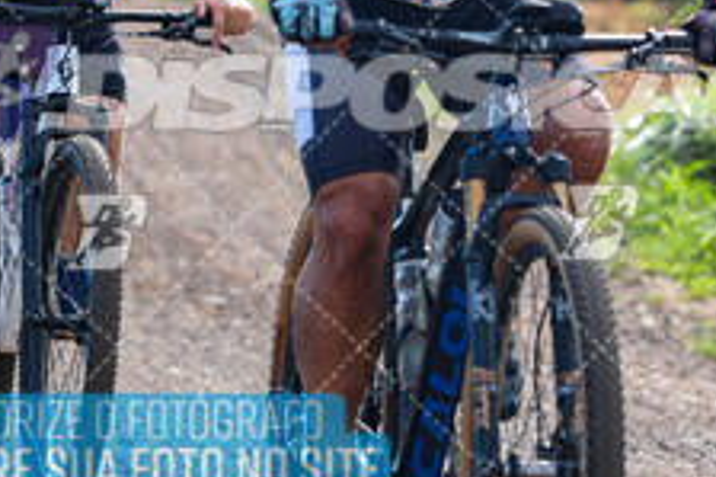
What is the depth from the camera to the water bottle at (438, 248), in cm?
514.1
